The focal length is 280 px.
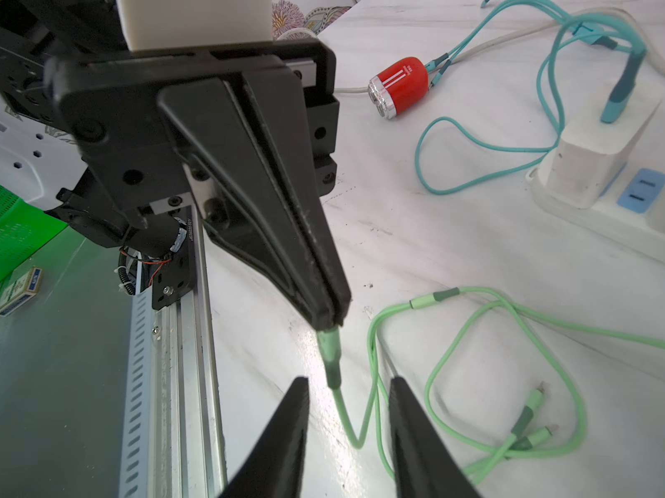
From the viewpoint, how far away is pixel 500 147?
0.250 metres

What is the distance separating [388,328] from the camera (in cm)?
25.1

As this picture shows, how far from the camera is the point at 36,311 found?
581 mm

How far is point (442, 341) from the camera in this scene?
22.6 centimetres

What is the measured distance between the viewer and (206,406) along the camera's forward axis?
308 mm

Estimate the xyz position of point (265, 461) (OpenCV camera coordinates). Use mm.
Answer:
(-15, 44, 64)

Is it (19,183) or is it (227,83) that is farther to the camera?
(19,183)

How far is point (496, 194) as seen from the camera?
0.253 m

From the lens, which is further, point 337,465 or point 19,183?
point 19,183

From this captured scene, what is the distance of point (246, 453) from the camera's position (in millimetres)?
267

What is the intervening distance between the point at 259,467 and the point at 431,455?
3.8 centimetres

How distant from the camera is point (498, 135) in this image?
27.7 centimetres

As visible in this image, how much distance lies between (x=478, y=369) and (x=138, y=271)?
20.03 inches

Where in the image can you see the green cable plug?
(331, 357)

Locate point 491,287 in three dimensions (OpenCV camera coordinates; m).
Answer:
(0.132, 0.030, 0.225)

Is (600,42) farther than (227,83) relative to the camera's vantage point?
Yes

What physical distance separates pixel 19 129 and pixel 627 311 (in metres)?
0.507

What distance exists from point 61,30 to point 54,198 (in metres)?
0.242
